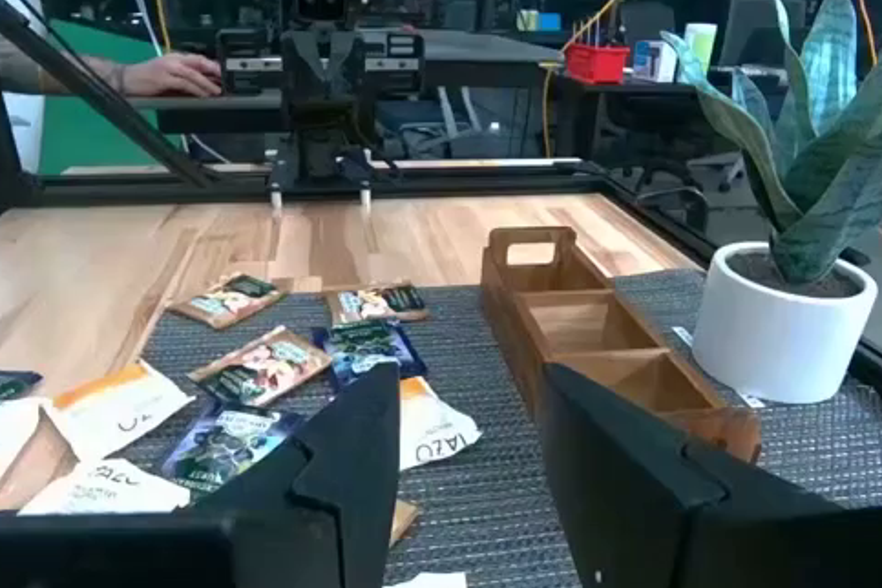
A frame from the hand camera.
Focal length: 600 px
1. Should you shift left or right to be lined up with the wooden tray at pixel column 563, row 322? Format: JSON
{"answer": "right"}
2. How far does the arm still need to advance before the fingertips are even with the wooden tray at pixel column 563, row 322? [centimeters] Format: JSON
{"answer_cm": 28.5}
